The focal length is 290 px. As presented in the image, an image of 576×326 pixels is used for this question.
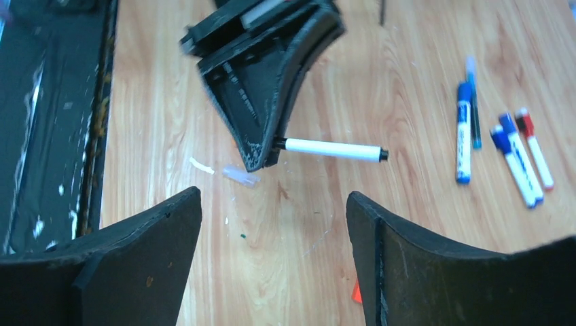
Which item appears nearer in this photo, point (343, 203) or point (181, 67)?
point (343, 203)

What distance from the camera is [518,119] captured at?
395 millimetres

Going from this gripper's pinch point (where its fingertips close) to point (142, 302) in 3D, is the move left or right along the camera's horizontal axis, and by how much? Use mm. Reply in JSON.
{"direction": "left", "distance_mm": 37}

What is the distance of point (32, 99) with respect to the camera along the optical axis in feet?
1.137

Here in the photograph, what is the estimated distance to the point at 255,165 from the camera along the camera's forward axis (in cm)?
21.7

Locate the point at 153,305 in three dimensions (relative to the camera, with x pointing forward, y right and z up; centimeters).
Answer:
(9.5, -4.3, -4.7)

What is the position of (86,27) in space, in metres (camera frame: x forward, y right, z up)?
(0.385, -0.265, 0.178)

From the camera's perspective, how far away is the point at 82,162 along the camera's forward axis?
33.3 cm

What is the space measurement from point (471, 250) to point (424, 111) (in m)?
0.362

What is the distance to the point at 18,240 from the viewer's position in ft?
0.987

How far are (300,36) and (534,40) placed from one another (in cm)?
48.2

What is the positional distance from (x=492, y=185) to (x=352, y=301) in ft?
0.769

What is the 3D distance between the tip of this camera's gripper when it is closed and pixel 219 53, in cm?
11.2

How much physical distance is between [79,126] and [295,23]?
0.306 meters

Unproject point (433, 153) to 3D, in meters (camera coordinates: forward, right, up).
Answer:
(0.376, 0.192, 0.011)

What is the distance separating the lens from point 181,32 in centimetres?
39.8

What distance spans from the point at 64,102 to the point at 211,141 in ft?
0.609

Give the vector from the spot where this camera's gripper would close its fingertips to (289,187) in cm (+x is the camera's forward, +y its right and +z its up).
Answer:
(19.6, 1.1, -1.2)

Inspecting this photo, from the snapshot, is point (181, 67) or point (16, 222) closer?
point (16, 222)

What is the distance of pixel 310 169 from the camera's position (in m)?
0.355

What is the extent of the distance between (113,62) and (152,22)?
8.0 centimetres

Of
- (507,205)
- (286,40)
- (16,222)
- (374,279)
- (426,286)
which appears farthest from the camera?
(507,205)

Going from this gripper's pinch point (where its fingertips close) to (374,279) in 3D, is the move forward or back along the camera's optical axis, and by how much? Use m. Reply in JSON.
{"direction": "back", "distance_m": 0.046}

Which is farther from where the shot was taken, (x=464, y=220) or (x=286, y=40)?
(x=464, y=220)

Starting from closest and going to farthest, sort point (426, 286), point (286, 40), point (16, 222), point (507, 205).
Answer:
point (426, 286) → point (286, 40) → point (16, 222) → point (507, 205)

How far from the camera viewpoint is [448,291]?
0.189 ft

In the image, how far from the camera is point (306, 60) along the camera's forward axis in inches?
8.00
